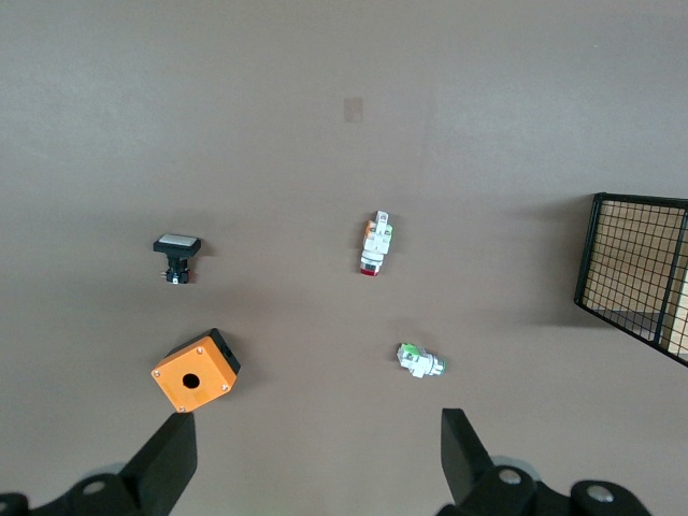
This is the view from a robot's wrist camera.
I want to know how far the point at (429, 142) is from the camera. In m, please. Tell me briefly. The range from the camera to the point at (429, 142) is 0.529 metres.
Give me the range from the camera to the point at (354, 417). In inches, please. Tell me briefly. The z-distance from the camera to the point at (354, 417) is 24.2 inches.
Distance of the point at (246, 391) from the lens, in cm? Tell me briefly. Seen from the camera, the point at (246, 391) lies at a depth of 60.1 centimetres.
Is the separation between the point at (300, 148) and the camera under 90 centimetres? yes
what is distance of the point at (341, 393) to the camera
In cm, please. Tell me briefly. Measured from the camera, the point at (341, 393) is 60.6 centimetres away.
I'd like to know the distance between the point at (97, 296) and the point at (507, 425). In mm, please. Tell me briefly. As the crow flies, the point at (97, 296) to the point at (507, 425) is 619 millimetres.
